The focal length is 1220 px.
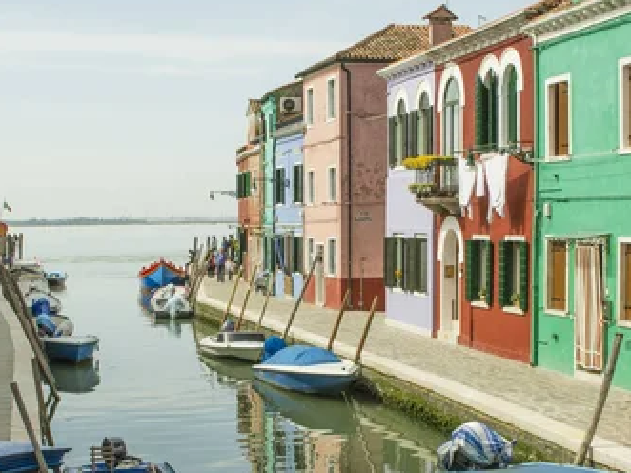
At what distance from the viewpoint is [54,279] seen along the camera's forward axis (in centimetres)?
6481

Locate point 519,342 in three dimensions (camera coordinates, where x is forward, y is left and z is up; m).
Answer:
(23.40, -3.94, -2.04)

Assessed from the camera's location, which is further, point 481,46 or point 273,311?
point 273,311

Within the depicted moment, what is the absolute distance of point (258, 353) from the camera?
97.7ft

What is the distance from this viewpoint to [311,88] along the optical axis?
40.2 metres

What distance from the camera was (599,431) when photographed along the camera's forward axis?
51.4 feet

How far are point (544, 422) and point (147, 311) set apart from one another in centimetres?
3454

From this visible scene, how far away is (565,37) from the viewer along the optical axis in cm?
2142

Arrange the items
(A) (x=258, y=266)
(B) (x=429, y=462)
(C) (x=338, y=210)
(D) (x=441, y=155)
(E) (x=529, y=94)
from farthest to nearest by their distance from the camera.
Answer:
(A) (x=258, y=266) > (C) (x=338, y=210) > (D) (x=441, y=155) > (E) (x=529, y=94) > (B) (x=429, y=462)

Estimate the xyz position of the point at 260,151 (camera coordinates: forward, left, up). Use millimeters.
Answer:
(50737, 2299, 3523)

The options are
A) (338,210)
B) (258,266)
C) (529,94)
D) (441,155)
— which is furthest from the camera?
(258,266)

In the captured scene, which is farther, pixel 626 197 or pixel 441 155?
pixel 441 155

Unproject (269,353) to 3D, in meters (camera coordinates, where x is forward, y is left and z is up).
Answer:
(26.33, 0.99, -2.55)

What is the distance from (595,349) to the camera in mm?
20244

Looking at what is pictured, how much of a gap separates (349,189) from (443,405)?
18053 millimetres

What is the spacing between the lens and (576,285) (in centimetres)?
2085

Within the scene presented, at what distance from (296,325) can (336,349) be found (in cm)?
658

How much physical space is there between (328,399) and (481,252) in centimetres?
460

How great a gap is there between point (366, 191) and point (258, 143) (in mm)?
15527

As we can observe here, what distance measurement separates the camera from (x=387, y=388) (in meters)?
22.6

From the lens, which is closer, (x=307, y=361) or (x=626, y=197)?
(x=626, y=197)

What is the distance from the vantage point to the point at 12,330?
100 feet

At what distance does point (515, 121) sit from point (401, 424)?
6.59 metres
